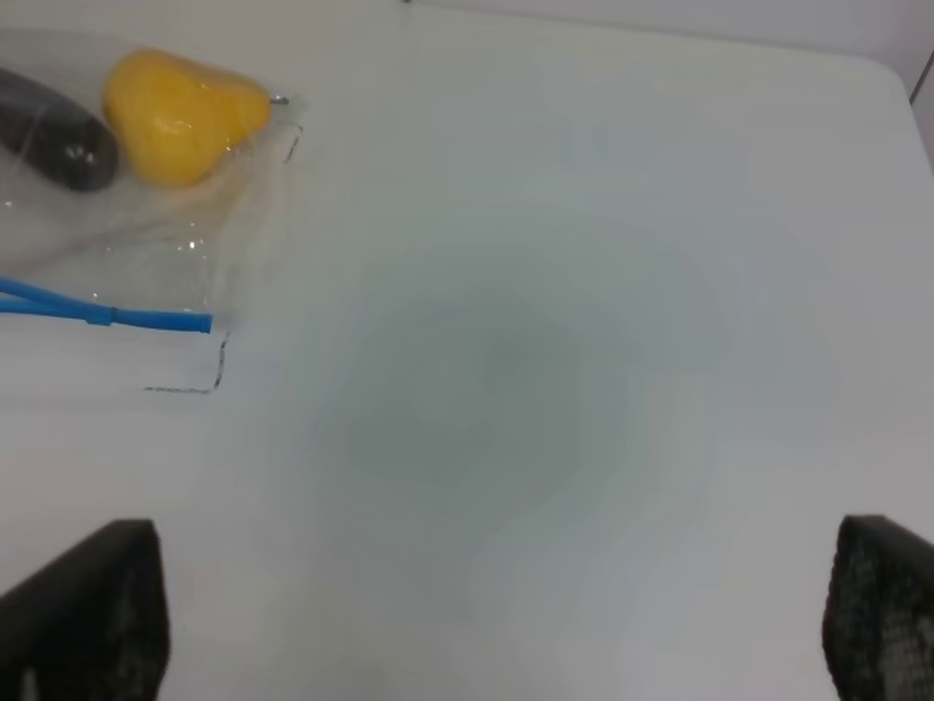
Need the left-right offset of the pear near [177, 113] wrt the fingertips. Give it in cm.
15.0 cm to the left
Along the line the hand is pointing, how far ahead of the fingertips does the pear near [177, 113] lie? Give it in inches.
16.1 in
